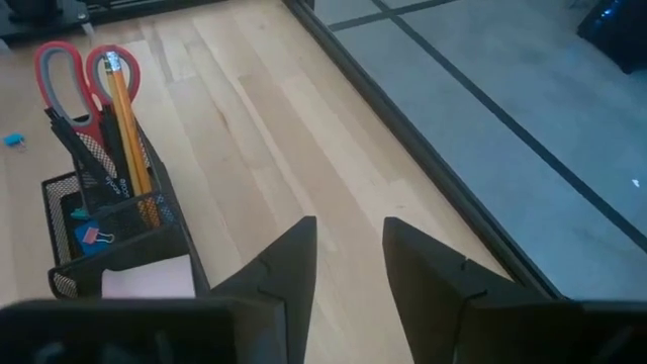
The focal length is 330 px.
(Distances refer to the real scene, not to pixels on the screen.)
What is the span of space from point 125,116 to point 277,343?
10.78 inches

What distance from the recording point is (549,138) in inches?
61.71

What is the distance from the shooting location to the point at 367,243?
34.3cm

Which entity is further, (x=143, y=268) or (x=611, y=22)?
(x=611, y=22)

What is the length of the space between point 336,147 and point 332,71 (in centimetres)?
13.8

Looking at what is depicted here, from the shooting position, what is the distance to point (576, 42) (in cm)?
203.1

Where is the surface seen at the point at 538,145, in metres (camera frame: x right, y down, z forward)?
(1.004, -0.166, 1.539)

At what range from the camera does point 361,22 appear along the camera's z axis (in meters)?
1.926

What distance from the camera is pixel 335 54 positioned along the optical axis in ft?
1.594

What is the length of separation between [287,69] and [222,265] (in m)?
0.292

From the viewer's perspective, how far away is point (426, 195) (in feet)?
1.250

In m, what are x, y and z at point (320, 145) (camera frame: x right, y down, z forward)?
(-0.004, -0.043, 0.407)

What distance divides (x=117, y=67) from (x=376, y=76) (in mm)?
1549

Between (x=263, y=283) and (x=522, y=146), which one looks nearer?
(x=263, y=283)

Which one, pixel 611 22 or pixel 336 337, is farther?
pixel 611 22

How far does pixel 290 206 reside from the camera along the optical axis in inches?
14.12

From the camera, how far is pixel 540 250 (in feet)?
4.105

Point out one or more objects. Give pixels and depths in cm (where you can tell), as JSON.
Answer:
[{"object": "pink clip", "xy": [91, 235], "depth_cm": 29.9}, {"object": "blue eraser", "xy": [12, 139]}, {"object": "black mesh organizer", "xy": [111, 233]}]
